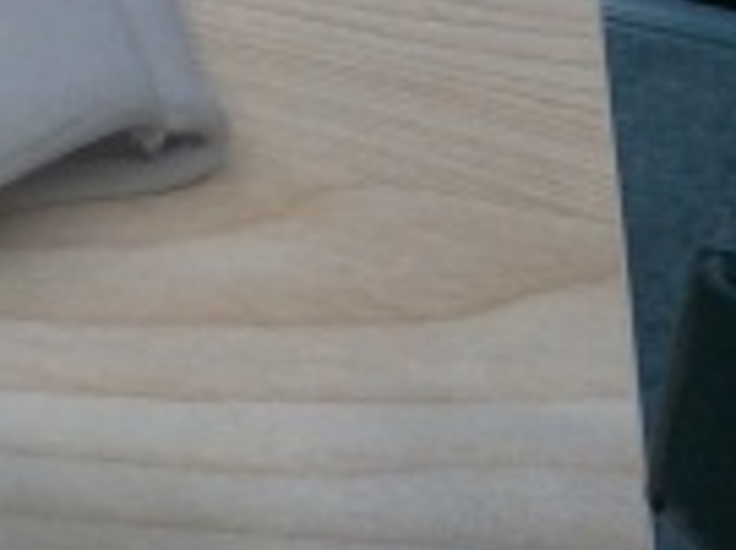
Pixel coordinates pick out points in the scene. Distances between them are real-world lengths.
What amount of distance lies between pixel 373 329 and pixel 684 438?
0.200ft

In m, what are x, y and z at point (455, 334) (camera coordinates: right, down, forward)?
(0.010, 0.007, 0.155)

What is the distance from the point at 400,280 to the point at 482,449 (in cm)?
2.6

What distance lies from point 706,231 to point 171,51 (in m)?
1.010

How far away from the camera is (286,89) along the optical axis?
17.9 cm

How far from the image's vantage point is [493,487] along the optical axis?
0.142m

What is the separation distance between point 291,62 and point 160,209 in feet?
0.124

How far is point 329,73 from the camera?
0.602 ft

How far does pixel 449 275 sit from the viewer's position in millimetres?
162

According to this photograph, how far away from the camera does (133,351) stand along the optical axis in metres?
0.142

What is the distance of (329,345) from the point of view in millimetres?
149

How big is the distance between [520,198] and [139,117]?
5.5 cm

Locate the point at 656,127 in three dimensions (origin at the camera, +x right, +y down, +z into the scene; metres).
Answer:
(0.259, -0.138, 1.203)

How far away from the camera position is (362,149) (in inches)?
6.84

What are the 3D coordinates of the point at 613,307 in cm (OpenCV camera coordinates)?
(3.0, 0.4, 16.5)

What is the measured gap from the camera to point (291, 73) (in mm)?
181

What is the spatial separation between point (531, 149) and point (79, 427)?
0.081 m

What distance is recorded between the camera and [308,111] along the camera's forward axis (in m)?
0.176
